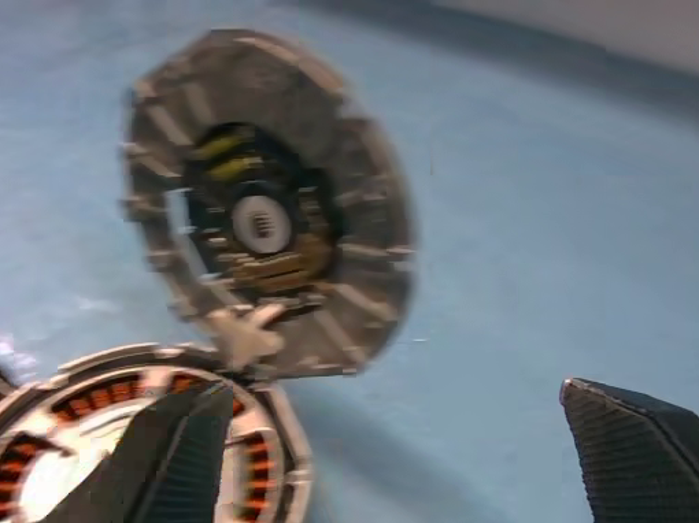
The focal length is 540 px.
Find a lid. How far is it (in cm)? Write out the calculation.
Location: (267, 206)
Opposite edges: (187, 50), (358, 370)
Span in pixels = sqrt((358 - 187)^2 + (370 - 50)^2) = 363 px
Actual span: about 9.0 cm
Distance = focal length * actual span / span in pixels = 540 * 9.0 / 363 = 13.4 cm
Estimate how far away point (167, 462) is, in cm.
7.1
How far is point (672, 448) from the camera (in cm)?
7.2
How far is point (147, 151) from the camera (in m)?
0.153
